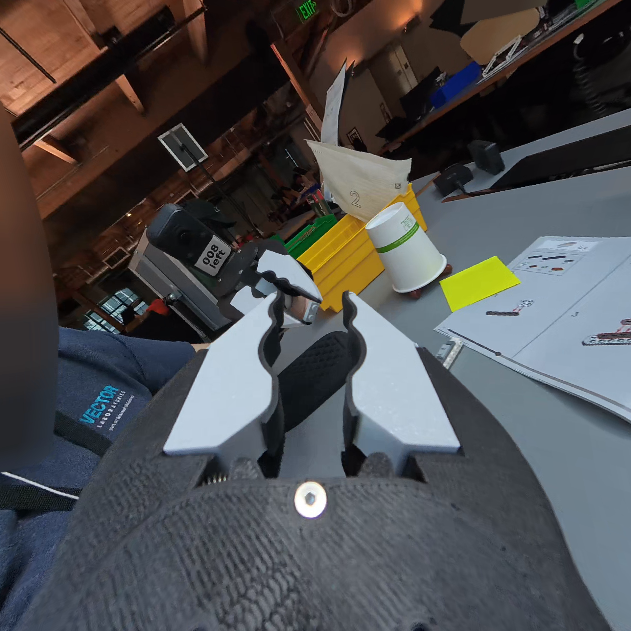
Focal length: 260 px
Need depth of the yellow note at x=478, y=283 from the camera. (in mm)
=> 343mm
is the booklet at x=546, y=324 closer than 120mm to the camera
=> No
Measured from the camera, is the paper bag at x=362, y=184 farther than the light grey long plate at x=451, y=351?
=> Yes
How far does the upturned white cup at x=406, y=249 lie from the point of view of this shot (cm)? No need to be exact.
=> 37cm
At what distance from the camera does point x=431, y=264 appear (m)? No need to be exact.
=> 0.38m
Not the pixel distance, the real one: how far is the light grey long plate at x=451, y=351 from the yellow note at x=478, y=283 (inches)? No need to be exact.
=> 5in
